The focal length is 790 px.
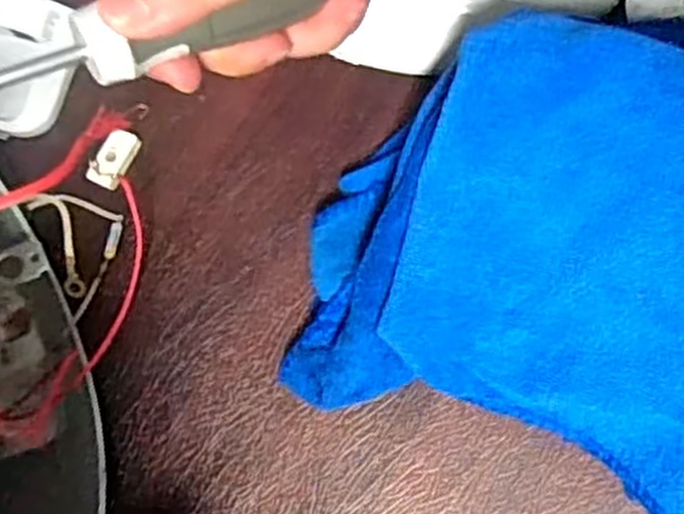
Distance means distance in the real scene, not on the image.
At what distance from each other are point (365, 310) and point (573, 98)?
0.340 feet

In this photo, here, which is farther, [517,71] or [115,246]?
[115,246]

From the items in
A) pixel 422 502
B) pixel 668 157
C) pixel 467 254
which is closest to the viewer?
pixel 668 157

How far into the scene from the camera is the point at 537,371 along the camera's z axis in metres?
0.27

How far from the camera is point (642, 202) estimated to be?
242mm

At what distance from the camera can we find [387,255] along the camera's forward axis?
0.28 meters

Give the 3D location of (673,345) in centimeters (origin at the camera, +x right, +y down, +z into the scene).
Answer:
(10.3, 2.8, 23.6)

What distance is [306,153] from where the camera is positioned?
0.34 metres

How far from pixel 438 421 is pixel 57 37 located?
235 millimetres

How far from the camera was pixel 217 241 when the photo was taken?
13.44 inches

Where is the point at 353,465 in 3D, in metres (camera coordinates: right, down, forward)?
(0.005, 0.082, 0.315)

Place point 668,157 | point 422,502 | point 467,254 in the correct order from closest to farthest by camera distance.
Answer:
point 668,157, point 467,254, point 422,502

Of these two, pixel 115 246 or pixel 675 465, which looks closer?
pixel 675 465

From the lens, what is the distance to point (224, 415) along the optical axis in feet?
1.07

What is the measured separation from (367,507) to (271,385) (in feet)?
0.20

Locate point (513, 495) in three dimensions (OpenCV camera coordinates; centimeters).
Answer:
(6.7, 9.3, 30.4)

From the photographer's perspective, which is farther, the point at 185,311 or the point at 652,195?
the point at 185,311

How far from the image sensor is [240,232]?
0.34 metres

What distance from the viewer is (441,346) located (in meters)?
0.28

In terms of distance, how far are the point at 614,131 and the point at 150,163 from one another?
197 millimetres

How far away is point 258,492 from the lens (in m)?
0.32

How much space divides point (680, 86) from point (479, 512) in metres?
0.17

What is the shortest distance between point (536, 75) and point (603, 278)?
0.232ft
